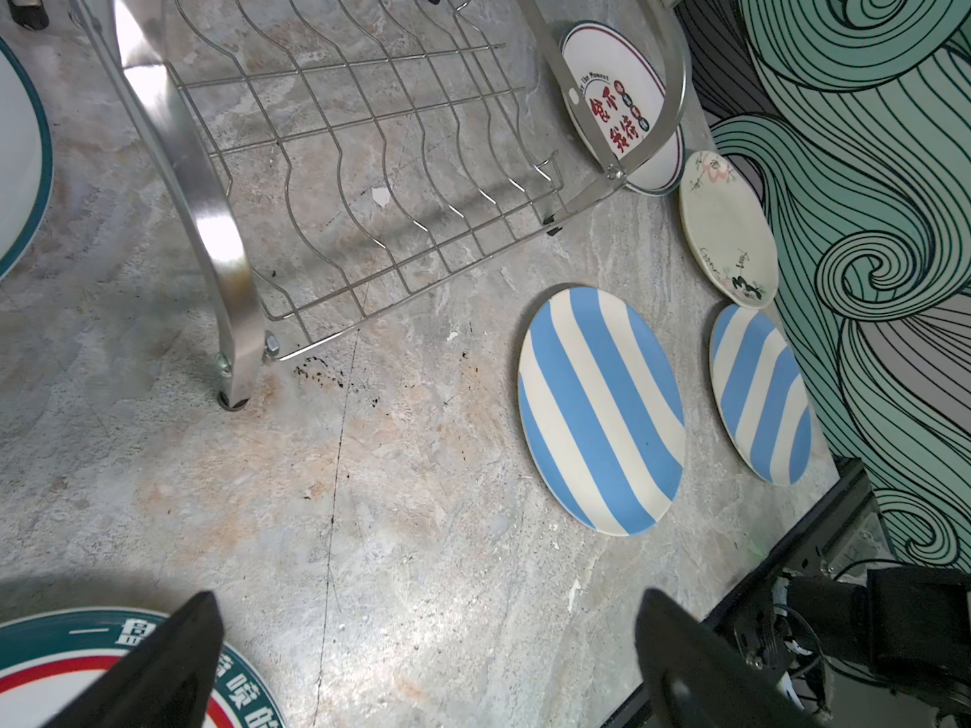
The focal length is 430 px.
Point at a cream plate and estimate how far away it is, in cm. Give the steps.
Position in the image: (729, 234)
Opposite edges: (695, 152), (757, 308)
Apparent span = √((757 − 695)² + (308 − 152)²) = 168 px
Physical span ≈ 19.7 cm
Distance from the camera = focal length × physical span ÷ apparent span = 430 × 19.7 ÷ 168 = 50.4 cm
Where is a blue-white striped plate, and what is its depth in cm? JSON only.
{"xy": [601, 410], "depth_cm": 38.3}
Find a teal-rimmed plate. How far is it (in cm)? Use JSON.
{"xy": [4, 677], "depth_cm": 17.2}
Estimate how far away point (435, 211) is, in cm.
34.4
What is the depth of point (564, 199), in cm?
42.6
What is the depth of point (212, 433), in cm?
23.6
